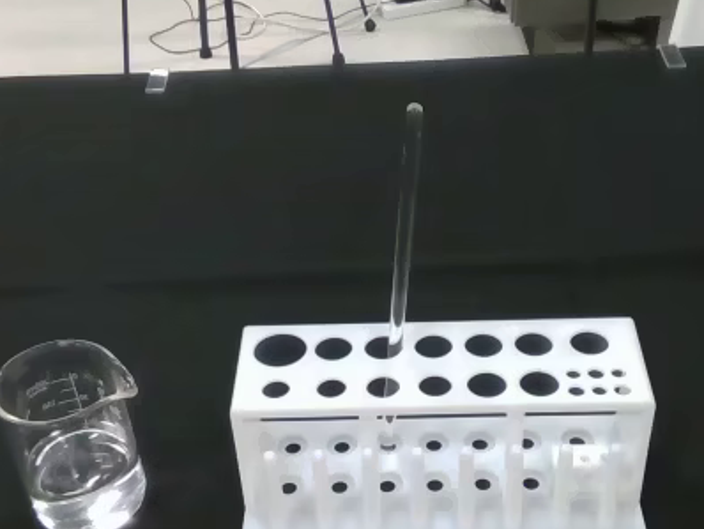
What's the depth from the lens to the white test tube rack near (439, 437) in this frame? around 0.59 metres
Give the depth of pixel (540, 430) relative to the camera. around 0.58 metres
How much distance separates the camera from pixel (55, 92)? around 1.06 metres
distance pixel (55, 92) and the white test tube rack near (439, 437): around 0.63 metres
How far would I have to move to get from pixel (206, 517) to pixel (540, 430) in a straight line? around 0.20 metres
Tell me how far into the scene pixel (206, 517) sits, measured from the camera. around 0.63 metres
